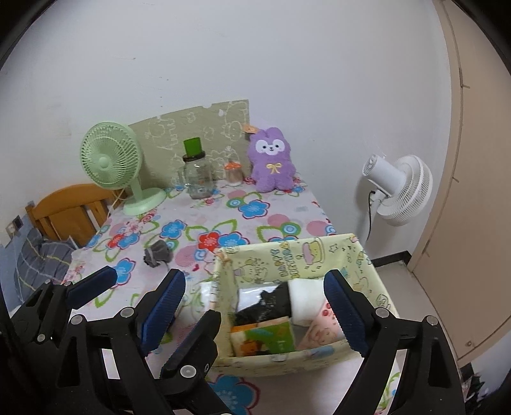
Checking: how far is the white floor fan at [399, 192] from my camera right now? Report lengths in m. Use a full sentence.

The camera sees the white floor fan at [399, 192] at a depth of 0.554 metres.

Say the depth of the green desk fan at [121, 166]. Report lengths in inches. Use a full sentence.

The distance between the lens and the green desk fan at [121, 166] is 17.4 inches.

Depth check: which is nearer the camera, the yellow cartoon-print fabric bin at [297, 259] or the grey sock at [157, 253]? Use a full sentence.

Of the yellow cartoon-print fabric bin at [297, 259] and the grey sock at [157, 253], nearest the camera position is the yellow cartoon-print fabric bin.

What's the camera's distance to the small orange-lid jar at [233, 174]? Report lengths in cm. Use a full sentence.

The range from the camera to the small orange-lid jar at [233, 174] is 63.2 centimetres.

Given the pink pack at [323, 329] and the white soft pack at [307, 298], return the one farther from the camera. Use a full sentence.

Of the pink pack at [323, 329] and the white soft pack at [307, 298], the camera is farther from the white soft pack.

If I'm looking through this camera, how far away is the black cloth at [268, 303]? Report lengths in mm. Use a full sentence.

The camera sees the black cloth at [268, 303] at a depth of 241 millimetres.

